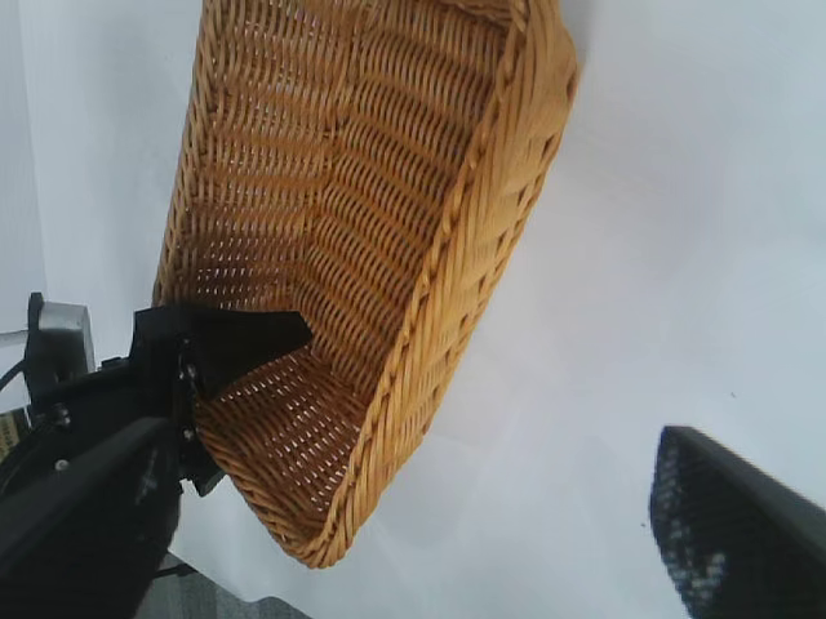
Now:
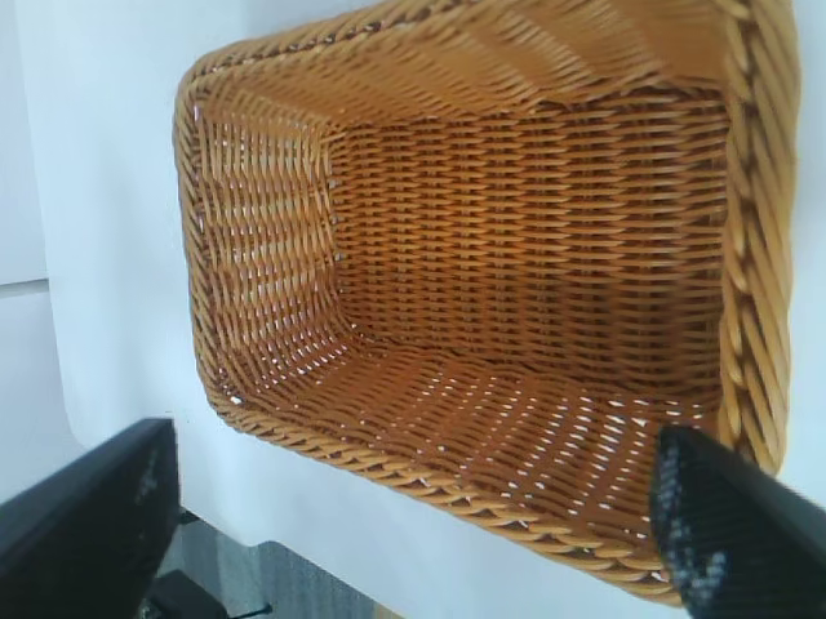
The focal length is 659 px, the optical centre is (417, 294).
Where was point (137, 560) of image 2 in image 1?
on the gripper
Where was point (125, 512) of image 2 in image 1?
on the gripper
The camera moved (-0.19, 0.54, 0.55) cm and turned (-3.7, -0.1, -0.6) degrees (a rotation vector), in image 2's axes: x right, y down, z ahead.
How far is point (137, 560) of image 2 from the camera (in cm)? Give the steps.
Same point in image 1: it moves with the camera, so can't triangulate
Depth ≈ 10.5 cm
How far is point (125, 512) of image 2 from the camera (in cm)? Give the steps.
Same point in image 1: it moves with the camera, so can't triangulate
Depth ≈ 10.1 cm
